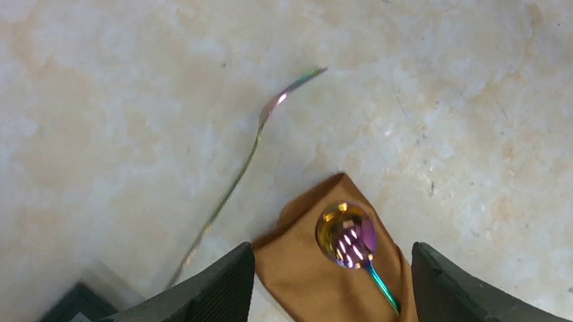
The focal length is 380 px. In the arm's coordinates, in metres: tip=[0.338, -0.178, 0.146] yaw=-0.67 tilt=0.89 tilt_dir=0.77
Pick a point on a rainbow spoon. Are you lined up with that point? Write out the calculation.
Rainbow spoon: pixel (346, 232)
Spot straight below the gripper: (307, 234)
Error right in the image ~ 0.025 m
Error up in the image ~ 0.002 m
Image right, in the arm's axes = (cos(yaw), sin(yaw)) = (cos(-0.67), sin(-0.67)) = (0.784, -0.621)
Image up, in the arm's axes = (-sin(yaw), cos(yaw)) = (0.621, 0.784)
Move = error right * image right + error up * image up = 0.025 * (0.784, -0.621) + 0.002 * (0.621, 0.784) = (0.021, -0.014) m
Target = tip + move = (0.338, -0.178) + (0.021, -0.014) = (0.359, -0.192) m
Distance to move = sqrt(0.021**2 + (-0.014)**2) = 0.025 m
Lined up (within 0.02 m)? 0.025 >= 0.02, so no
